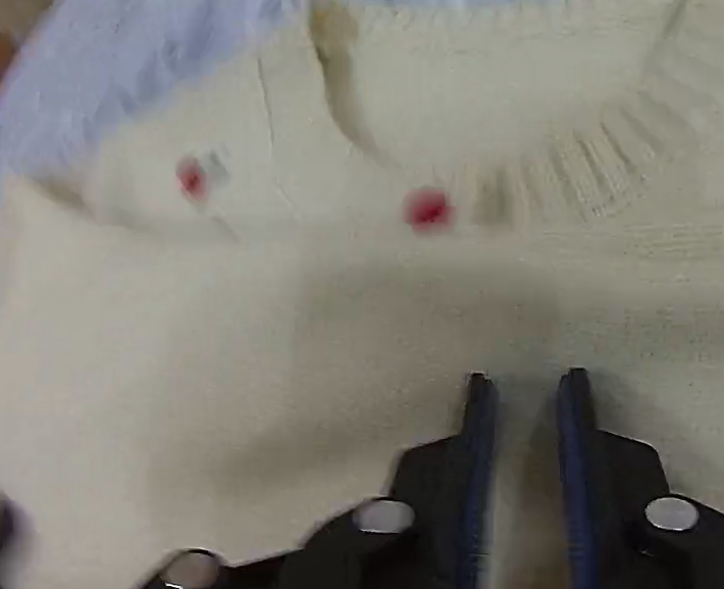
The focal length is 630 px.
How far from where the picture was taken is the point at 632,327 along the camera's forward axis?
0.367ft

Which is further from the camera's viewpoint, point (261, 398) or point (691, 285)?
point (261, 398)

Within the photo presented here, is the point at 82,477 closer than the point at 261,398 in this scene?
No

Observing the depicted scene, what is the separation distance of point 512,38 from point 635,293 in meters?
0.09

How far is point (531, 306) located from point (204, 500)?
95 mm

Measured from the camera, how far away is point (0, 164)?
1.327 ft

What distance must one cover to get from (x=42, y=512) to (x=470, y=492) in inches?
6.90

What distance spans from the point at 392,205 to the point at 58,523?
151mm

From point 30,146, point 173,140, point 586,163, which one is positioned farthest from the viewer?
point 30,146

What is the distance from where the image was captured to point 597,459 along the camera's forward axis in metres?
0.09

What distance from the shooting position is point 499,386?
4.80 inches

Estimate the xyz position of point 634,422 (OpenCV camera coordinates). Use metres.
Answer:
(0.048, 0.024, 0.105)

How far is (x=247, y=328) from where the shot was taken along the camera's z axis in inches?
6.49

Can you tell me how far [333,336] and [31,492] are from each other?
0.465 ft

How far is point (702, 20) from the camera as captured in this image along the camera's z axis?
0.13m

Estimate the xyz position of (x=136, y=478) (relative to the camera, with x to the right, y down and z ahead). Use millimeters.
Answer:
(-67, 52, 170)

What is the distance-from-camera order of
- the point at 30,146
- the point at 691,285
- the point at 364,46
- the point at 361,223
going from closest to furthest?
the point at 691,285 < the point at 361,223 < the point at 364,46 < the point at 30,146

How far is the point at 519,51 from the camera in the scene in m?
0.16

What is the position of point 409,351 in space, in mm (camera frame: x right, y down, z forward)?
(10, 12, 136)

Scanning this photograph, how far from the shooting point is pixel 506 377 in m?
0.12

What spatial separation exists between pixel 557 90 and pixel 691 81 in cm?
3.6

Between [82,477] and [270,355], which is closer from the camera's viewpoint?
[270,355]

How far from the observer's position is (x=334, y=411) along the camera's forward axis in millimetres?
141
